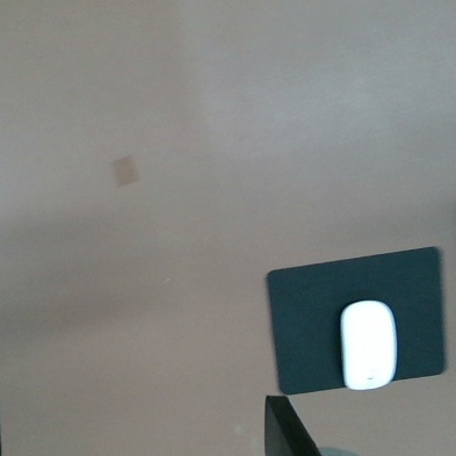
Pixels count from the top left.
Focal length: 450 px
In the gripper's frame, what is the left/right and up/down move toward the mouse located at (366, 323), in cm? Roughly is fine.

right by 25 centimeters and down by 7 centimeters

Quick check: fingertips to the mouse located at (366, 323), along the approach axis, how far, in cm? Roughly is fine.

36 centimeters

